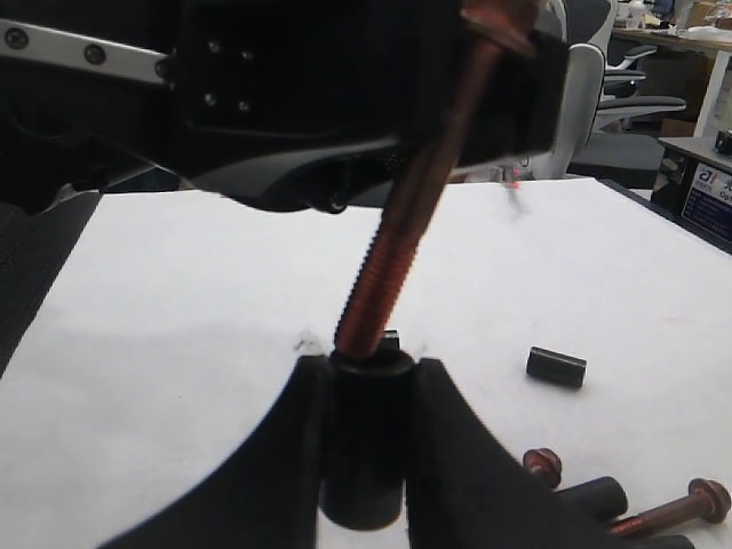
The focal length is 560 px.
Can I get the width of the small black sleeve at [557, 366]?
1.9 cm

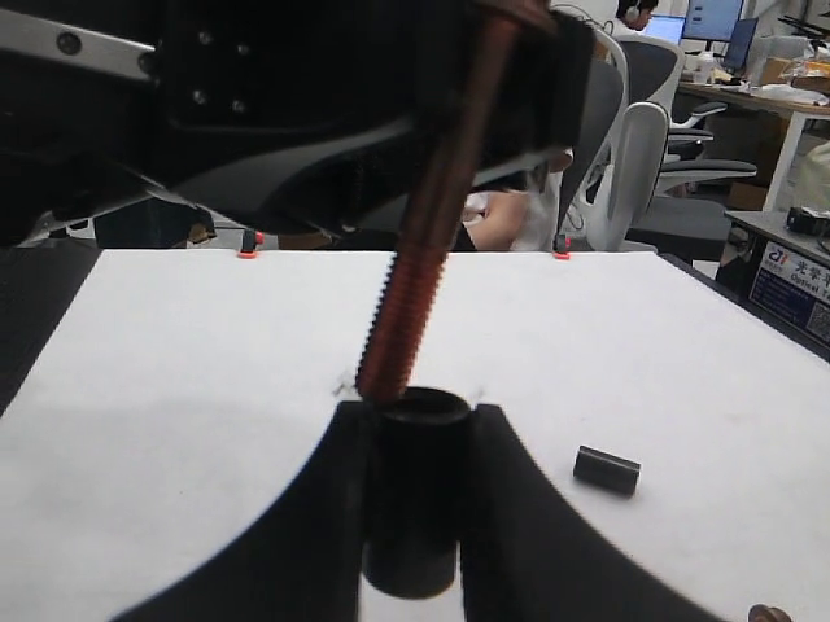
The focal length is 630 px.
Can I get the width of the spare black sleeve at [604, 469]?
2.0 cm

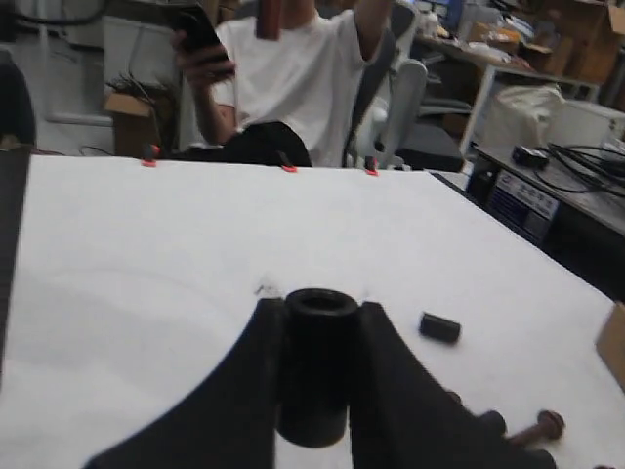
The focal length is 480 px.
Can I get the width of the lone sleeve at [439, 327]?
2.1 cm

